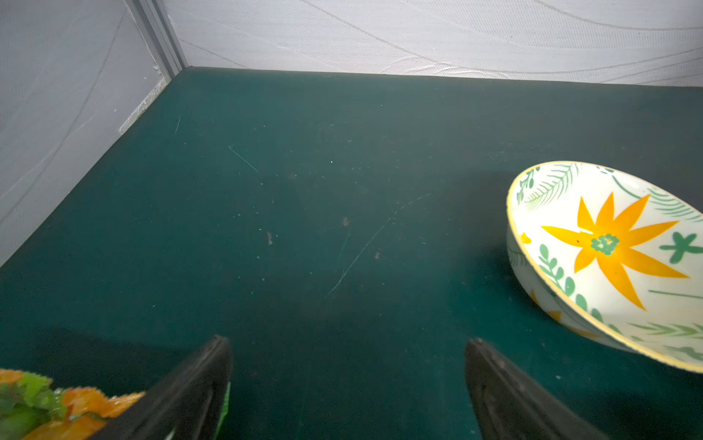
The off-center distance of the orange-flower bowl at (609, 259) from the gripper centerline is 18.5 cm right.
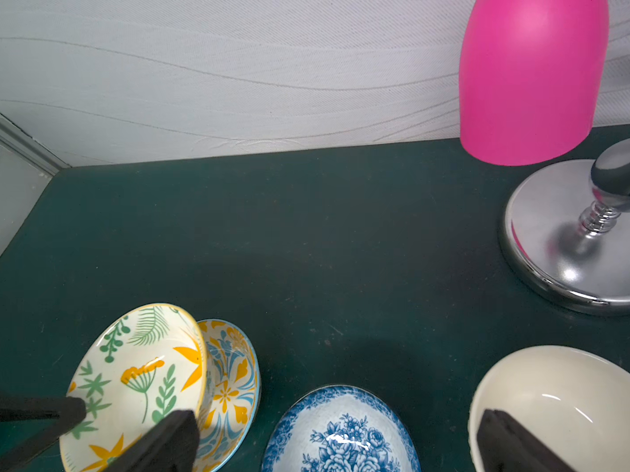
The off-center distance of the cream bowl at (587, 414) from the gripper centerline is 17.8 cm right.
